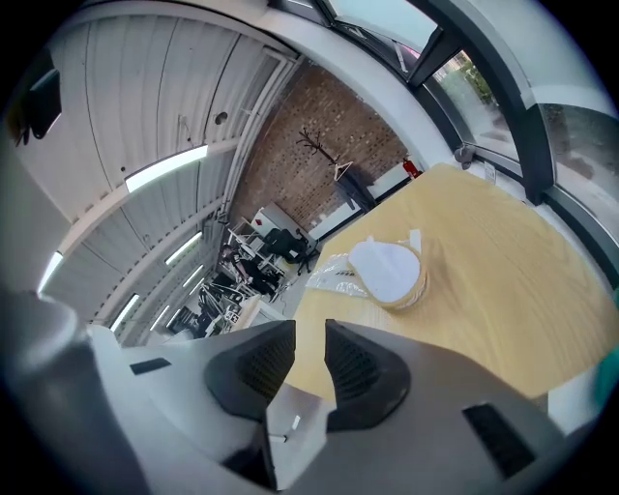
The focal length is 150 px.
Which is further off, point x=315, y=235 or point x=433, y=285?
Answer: Point x=315, y=235.
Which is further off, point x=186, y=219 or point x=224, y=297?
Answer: Point x=186, y=219.
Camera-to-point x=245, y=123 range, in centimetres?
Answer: 223 cm.
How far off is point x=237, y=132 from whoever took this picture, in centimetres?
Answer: 230 cm.
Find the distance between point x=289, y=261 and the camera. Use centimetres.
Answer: 272 cm.
